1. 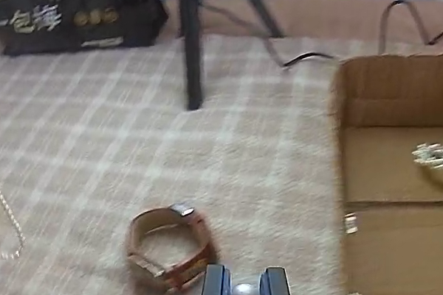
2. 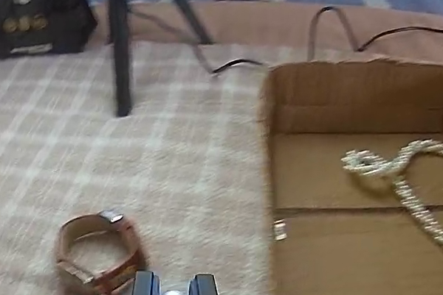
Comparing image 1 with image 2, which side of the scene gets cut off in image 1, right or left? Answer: right
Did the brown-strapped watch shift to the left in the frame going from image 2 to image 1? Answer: no
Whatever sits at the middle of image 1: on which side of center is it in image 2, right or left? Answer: left
